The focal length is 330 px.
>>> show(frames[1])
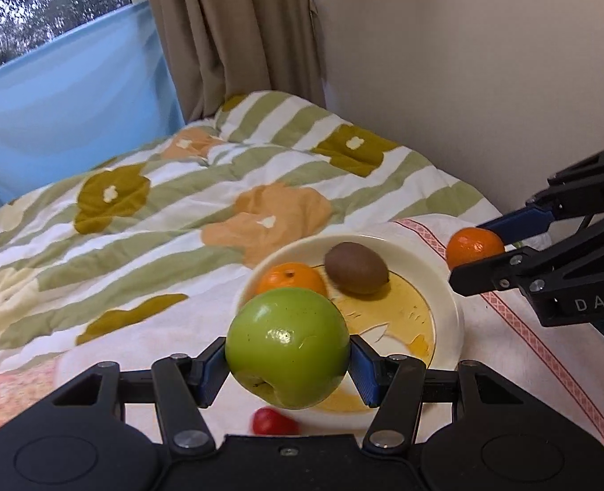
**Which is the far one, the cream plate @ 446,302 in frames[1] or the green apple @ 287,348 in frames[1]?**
the cream plate

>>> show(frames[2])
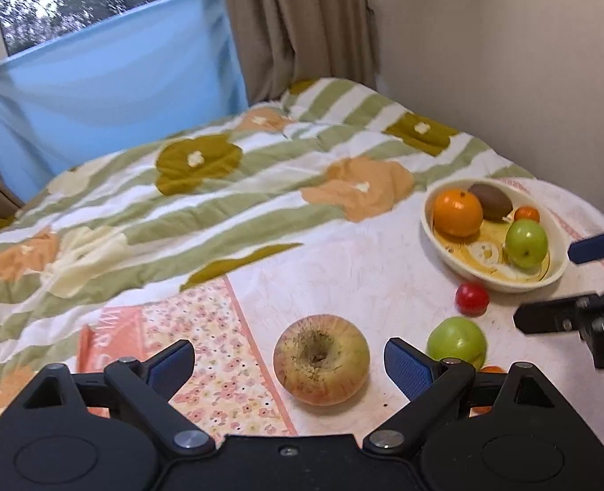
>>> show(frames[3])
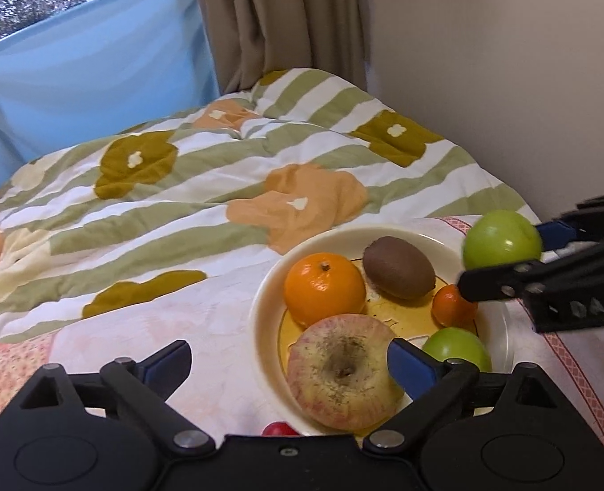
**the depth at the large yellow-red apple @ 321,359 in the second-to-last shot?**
about 23 centimetres

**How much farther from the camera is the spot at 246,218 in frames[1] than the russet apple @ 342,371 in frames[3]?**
56 centimetres

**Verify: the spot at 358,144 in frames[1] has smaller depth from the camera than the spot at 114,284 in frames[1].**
no

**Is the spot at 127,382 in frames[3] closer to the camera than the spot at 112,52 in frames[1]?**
yes

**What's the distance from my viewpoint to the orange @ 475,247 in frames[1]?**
about 17 centimetres

